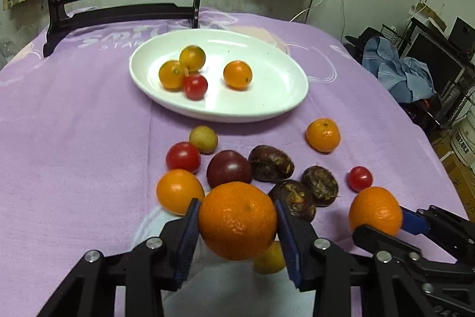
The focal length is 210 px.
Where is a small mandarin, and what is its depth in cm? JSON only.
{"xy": [323, 135], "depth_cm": 23.2}
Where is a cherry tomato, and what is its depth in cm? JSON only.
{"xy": [360, 178], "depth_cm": 20.6}
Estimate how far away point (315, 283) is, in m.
0.064
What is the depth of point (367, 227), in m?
0.116
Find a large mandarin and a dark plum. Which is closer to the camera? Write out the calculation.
Large mandarin: at (237, 219), depth ≈ 9.9 cm
Dark plum: at (229, 170), depth ≈ 16.7 cm
Comparison: 9.9 < 16.7
Answer: large mandarin
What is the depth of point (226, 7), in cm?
92.0
